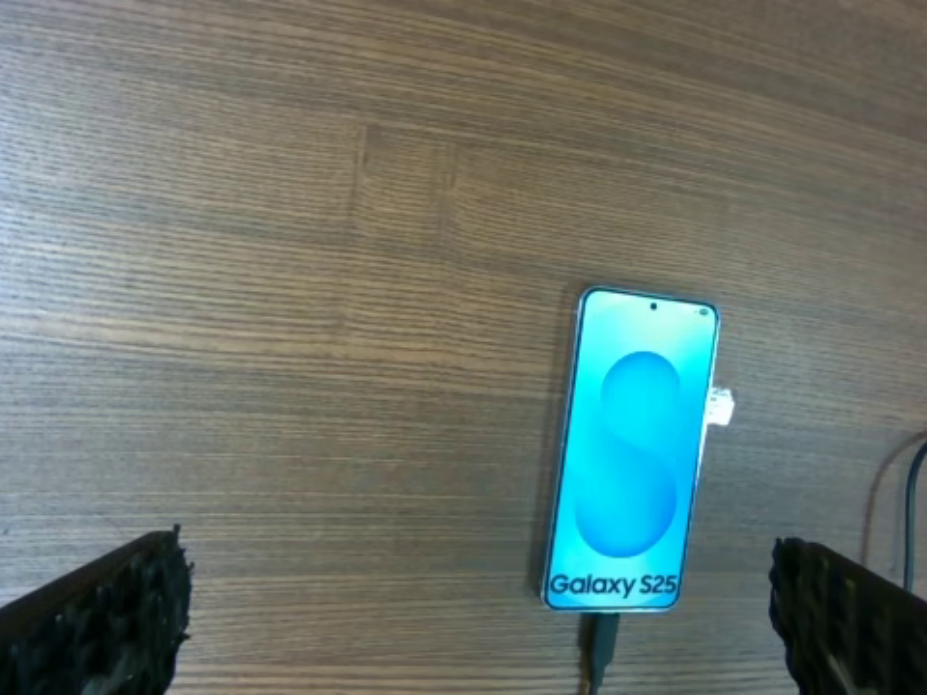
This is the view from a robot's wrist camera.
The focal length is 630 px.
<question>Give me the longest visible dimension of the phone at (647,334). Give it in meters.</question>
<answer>0.144 m.</answer>
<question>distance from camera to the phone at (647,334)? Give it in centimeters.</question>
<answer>Approximately 28.0 cm.</answer>
